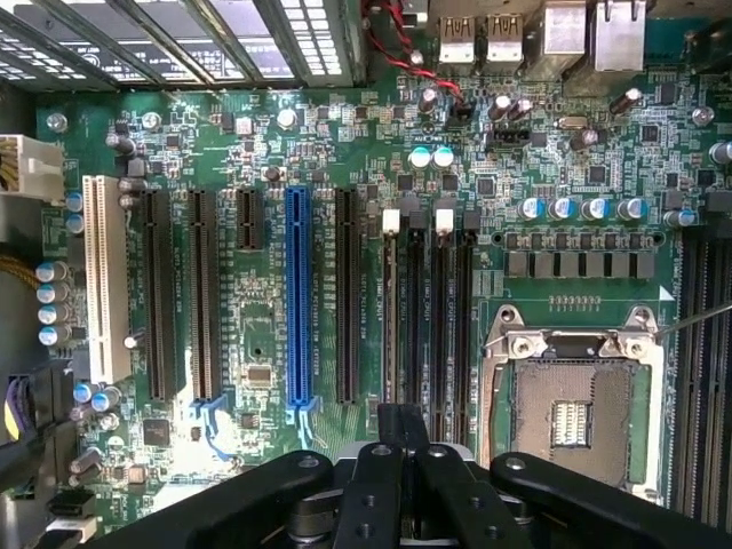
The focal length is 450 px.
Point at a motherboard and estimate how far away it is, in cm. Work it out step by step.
Position in the image: (301, 257)
Edge pixels: (68, 291), (681, 262)
Size in pixels = √((681 − 68)² + (291 − 262)²) = 614 px
Real size ≈ 26.5 cm
Distance = focal length × real size ÷ size in pixels = 450 × 26.5 ÷ 614 = 19.4 cm
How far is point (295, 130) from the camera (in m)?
0.190
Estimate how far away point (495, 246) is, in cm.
18.9
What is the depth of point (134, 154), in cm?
19.3
